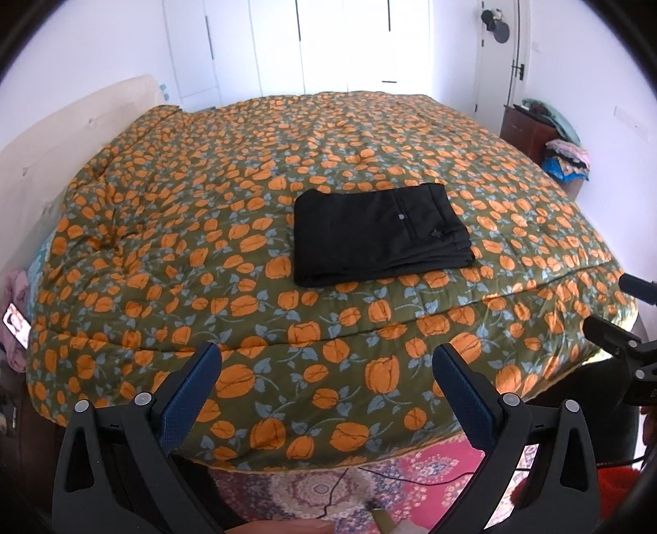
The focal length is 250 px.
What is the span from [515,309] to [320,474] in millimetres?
634

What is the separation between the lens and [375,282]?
389 mm

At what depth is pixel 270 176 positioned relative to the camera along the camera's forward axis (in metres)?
0.644

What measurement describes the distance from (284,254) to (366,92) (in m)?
1.516

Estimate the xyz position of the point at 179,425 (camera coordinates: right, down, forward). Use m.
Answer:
(-0.052, 0.055, 0.066)

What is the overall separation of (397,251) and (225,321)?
0.291 metres

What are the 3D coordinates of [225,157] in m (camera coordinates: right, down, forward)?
(-0.351, -0.402, 0.778)

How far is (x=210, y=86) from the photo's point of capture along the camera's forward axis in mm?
1651

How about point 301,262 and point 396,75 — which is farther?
point 396,75

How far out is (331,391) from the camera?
0.929 ft

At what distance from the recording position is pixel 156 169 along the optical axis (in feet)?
2.443

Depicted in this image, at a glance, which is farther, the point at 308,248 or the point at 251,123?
the point at 251,123

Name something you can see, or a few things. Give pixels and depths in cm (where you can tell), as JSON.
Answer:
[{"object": "black pants", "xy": [380, 232], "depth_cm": 44.2}, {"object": "orange-and-green floral quilt", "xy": [205, 206], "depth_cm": 58.1}, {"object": "patterned pink rug", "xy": [415, 473], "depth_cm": 51.4}, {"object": "pale headboard", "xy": [62, 136]}, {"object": "small pale button", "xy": [401, 217], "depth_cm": 45.8}]

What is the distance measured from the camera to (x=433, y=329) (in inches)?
12.59

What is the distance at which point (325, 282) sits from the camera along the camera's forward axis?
387mm

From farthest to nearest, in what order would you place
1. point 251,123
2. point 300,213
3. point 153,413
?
1. point 251,123
2. point 300,213
3. point 153,413

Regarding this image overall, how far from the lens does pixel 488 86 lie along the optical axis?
1.841m

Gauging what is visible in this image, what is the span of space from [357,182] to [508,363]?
1.642 ft
